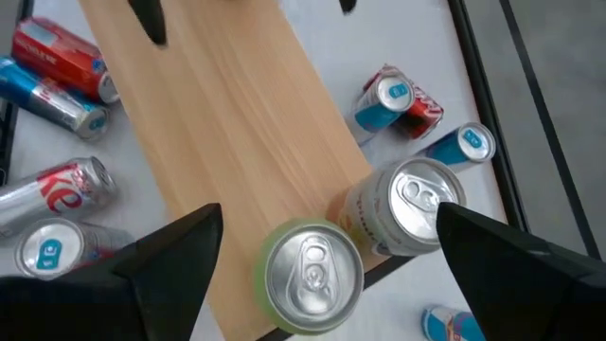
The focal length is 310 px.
**When shrinking the frame from the right edge only, which survives the crop longest, the silver-topped can @ (x=383, y=209) or the Diet Coke can @ (x=70, y=188)?**
the Diet Coke can

**Which object has less sideways clearance from the picture's left border, the silver-topped can @ (x=383, y=209) or the Diet Coke can @ (x=70, y=188)?**
the Diet Coke can

